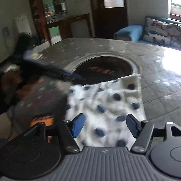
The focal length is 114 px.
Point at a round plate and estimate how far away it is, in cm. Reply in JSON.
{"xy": [105, 68], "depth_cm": 43.9}
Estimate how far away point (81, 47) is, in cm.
66.0
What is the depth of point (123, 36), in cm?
126.7
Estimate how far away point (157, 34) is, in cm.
143.7
